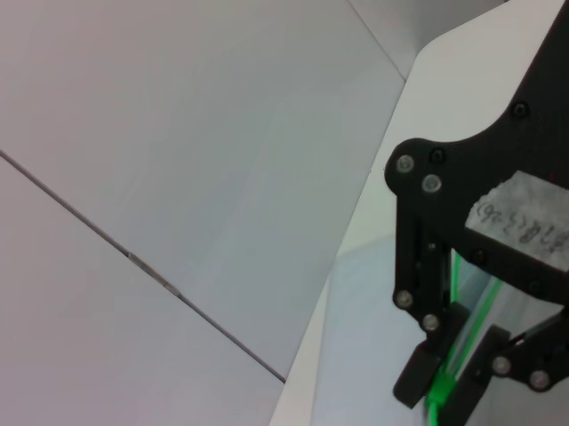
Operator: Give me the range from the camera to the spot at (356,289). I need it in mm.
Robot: 443
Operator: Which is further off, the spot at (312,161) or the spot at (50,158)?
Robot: spot at (312,161)
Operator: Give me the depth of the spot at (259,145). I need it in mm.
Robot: 466
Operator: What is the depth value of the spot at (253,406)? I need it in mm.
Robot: 413
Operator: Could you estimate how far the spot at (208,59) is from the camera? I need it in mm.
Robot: 444
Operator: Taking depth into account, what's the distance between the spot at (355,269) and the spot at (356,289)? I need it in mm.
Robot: 26
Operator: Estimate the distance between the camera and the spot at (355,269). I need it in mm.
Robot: 465
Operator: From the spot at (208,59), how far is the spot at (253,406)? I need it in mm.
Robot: 277
